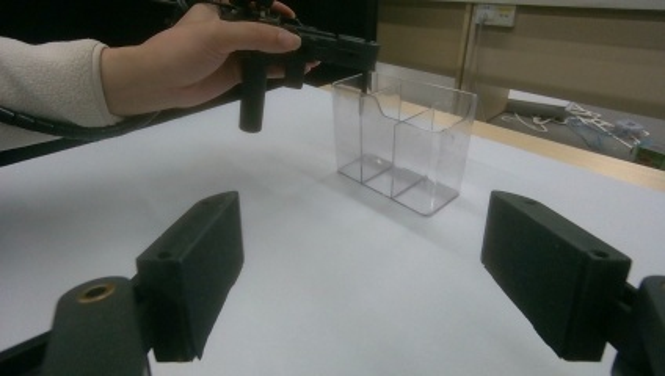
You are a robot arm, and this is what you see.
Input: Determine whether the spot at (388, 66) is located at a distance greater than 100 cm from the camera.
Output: Yes.
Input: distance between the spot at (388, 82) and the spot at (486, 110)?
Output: 184.1 cm.
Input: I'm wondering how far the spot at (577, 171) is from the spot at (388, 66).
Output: 174.4 cm.
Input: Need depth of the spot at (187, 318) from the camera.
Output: 6.4 cm.
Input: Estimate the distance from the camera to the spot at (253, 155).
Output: 43.3 cm.
